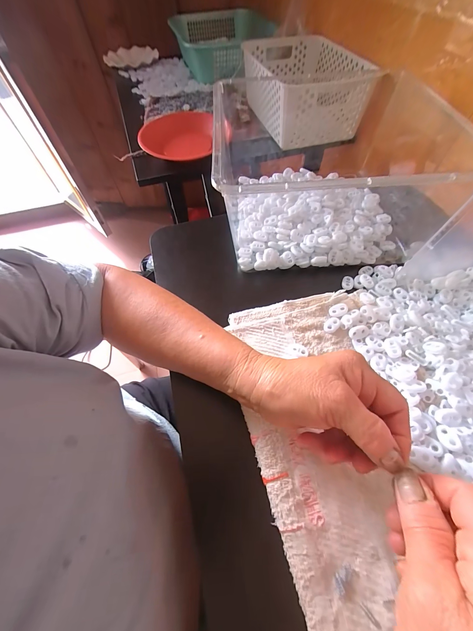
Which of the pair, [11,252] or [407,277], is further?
[407,277]

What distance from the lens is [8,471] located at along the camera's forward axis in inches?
5.83

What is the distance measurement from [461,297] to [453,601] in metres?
0.315

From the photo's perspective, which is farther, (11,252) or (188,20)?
(188,20)

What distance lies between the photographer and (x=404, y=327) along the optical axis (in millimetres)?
288

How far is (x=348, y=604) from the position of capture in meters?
0.186

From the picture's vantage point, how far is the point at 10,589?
12.5 cm

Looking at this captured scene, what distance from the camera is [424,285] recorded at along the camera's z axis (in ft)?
1.091

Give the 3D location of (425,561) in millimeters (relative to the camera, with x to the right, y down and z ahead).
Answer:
(95, 123, 125)

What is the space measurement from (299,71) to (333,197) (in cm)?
53.5

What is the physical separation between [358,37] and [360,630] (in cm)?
120.5

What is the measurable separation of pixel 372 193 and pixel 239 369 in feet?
1.299

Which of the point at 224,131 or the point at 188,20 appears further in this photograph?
the point at 188,20

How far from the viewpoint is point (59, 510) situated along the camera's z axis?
0.157m

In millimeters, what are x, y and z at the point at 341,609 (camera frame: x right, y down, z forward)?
(77, 216, 184)

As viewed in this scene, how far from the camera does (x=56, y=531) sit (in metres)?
0.151

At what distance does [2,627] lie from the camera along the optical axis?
11.7 cm

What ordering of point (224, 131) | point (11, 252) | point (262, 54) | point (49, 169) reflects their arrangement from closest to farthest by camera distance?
1. point (11, 252)
2. point (224, 131)
3. point (262, 54)
4. point (49, 169)

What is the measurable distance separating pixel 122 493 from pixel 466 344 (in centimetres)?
36.6

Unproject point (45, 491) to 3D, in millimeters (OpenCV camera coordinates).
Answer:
(-120, 111, 157)

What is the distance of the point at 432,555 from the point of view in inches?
4.96

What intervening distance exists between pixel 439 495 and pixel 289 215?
1.164 feet

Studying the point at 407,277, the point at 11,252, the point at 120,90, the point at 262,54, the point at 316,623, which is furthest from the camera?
the point at 120,90
